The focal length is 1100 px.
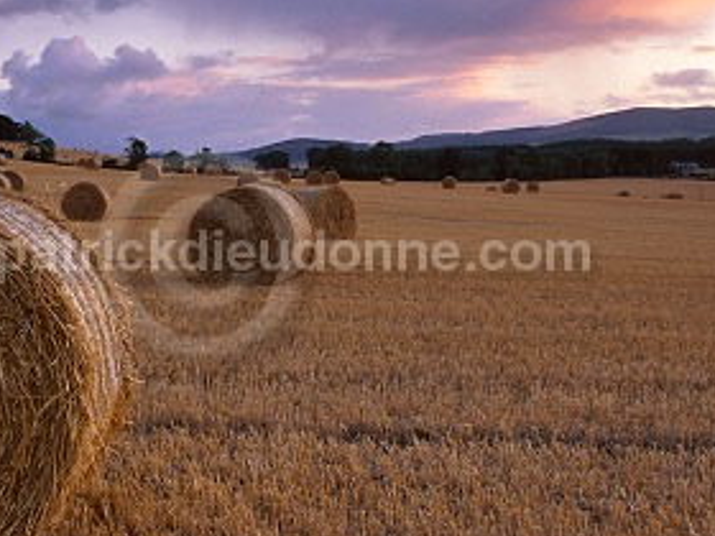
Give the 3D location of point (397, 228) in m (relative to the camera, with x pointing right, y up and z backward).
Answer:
(0.93, 0.97, -27.06)

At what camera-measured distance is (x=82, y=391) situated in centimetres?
507

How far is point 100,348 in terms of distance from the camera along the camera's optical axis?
17.8 feet

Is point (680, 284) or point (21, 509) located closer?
point (21, 509)

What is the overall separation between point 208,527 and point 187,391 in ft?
9.58

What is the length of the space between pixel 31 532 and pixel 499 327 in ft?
24.9

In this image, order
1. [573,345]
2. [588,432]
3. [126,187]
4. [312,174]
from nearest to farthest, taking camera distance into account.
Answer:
1. [588,432]
2. [573,345]
3. [126,187]
4. [312,174]

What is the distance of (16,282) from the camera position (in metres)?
5.05

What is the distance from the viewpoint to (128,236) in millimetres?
20976

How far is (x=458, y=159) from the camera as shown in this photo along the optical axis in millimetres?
72219

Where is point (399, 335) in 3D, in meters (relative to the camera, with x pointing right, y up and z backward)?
(0.41, -0.68, -11.16)

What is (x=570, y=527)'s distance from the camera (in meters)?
5.75

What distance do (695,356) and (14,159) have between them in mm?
50867

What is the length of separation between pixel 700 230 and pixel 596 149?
49969mm

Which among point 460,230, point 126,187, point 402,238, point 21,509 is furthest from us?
point 126,187

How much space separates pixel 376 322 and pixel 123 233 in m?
10.9

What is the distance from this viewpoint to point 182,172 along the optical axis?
53412mm

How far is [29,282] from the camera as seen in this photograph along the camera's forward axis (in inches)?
199

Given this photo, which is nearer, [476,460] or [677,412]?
[476,460]

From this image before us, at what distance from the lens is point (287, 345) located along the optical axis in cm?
1044

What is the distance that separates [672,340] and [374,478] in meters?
5.98

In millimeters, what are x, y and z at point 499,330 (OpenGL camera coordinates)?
(1451, -650, -11683)

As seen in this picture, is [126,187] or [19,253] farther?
[126,187]
